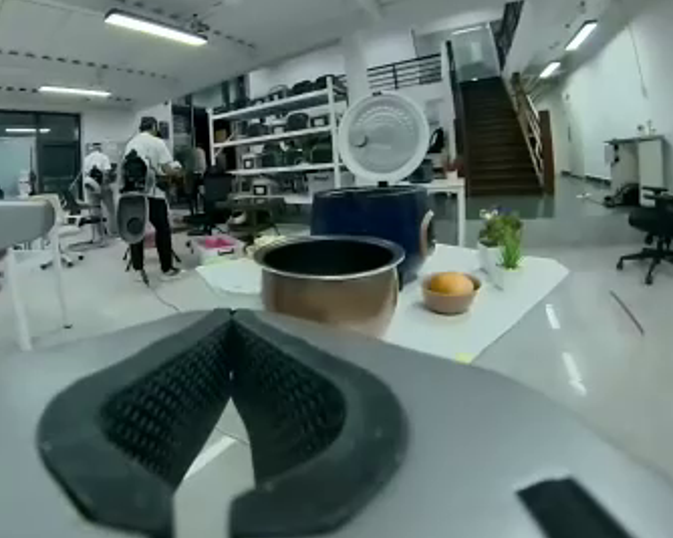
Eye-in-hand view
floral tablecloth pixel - Floral tablecloth not found
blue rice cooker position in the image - [397, 228]
